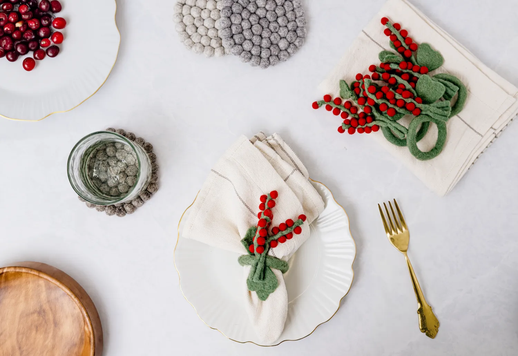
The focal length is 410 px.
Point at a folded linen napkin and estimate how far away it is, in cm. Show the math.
Position in the image: (240, 218)
Edge pixels: (254, 135), (265, 342)
Span in the image = √((265 - 254)² + (342 - 135)²) = 207 px
True span ≈ 23.6 cm
Distance = focal length · true span / span in the image = 410 · 23.6 / 207 = 46.7 cm
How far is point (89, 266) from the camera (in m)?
0.526
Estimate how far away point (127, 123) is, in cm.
52.2
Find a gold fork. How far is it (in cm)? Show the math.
Position in the image: (402, 247)
Edge pixels: (389, 202), (433, 337)
Span in the image = √((433 - 389)² + (337 - 202)²) = 142 px
True span ≈ 17.5 cm
Distance = focal length · true span / span in the image = 410 · 17.5 / 142 = 50.5 cm
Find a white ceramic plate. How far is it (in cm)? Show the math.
Position in the image: (302, 279)
Edge pixels: (184, 296), (353, 260)
Span in the image = √((353 - 184)² + (296 - 260)²) = 173 px
True span ≈ 20.5 cm
Distance = focal length · true span / span in the image = 410 · 20.5 / 173 = 48.6 cm
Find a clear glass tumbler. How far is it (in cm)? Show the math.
Position in the image: (108, 168)
Edge pixels: (68, 162), (151, 174)
Span in the image = √((151 - 68)² + (174 - 162)²) = 84 px
True span ≈ 9.9 cm
Distance = focal length · true span / span in the image = 410 · 9.9 / 84 = 48.3 cm
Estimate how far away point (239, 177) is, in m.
0.464
